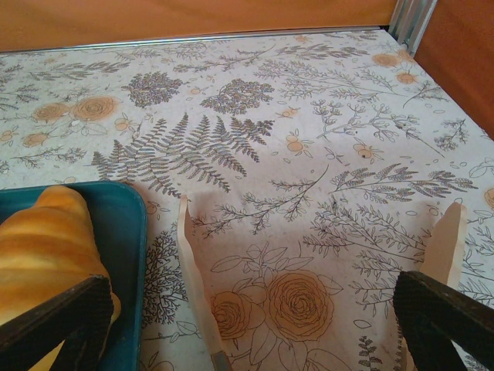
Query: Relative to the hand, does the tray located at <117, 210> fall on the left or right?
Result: left
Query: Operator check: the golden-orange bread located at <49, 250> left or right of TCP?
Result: left
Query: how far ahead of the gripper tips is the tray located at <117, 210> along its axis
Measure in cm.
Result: 10.5 centimeters
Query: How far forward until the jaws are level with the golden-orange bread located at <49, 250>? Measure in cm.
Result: 3.9 centimeters
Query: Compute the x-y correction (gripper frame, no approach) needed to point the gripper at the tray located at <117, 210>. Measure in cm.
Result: left by 9.2 centimeters, down by 3.4 centimeters
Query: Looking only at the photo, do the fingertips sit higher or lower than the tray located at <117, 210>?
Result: lower
